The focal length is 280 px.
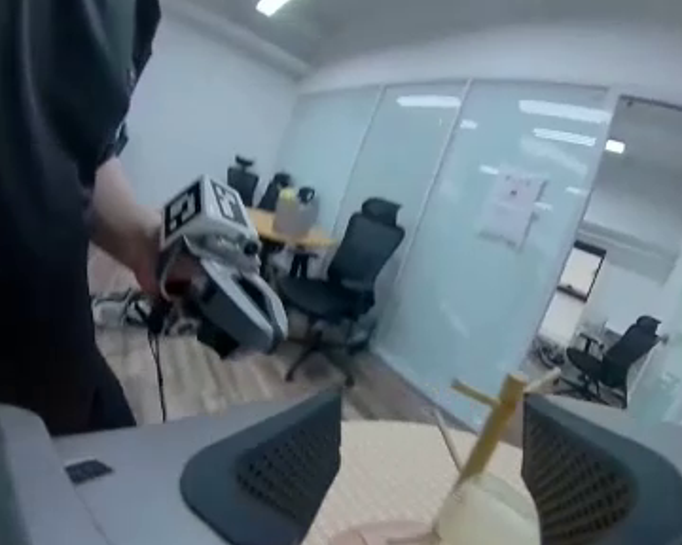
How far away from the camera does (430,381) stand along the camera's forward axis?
1.979 m

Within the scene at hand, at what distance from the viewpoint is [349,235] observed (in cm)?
220.7

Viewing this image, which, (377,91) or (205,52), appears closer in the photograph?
(377,91)

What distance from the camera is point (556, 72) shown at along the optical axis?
1286mm

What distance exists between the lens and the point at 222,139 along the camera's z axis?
159.98 inches

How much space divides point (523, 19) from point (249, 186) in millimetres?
3902

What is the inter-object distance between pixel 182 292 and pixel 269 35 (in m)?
4.923

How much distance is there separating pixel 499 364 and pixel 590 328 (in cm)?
295.4

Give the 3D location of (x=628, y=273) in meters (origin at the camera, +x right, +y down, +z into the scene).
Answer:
(3.831, 0.065, 2.612)

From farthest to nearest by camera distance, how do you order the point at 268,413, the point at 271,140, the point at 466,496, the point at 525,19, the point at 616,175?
the point at 271,140 > the point at 616,175 > the point at 525,19 > the point at 466,496 > the point at 268,413

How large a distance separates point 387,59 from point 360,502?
372.1 centimetres

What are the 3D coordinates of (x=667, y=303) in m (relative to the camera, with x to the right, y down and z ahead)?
(4.078, 0.493, 2.110)

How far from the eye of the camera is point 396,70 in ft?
8.649

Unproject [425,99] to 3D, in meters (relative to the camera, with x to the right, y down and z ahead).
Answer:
(0.683, -1.588, 2.269)

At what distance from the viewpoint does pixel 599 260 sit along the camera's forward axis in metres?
3.049

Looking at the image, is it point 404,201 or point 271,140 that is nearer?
point 404,201

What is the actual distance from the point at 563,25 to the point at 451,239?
1.854 m

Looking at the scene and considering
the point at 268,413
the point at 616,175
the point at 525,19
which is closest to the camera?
the point at 268,413

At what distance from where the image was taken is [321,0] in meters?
3.060

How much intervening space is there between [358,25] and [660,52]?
12.983 feet

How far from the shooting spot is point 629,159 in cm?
243.7

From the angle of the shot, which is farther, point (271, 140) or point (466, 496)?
point (271, 140)

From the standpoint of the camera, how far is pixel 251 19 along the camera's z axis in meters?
3.347
